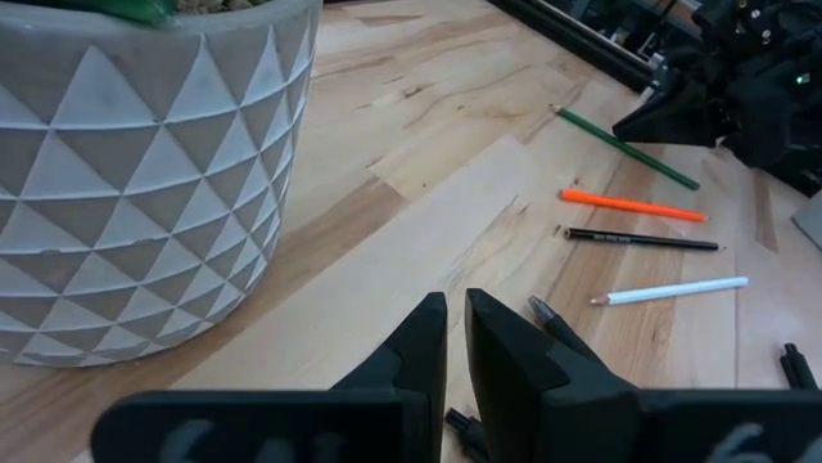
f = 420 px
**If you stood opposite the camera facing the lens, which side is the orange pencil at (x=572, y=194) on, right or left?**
Left

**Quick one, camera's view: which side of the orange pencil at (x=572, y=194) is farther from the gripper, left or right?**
Right

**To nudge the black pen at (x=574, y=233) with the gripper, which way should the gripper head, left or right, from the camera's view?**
Right

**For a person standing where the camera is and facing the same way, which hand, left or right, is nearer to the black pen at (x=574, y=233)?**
Right

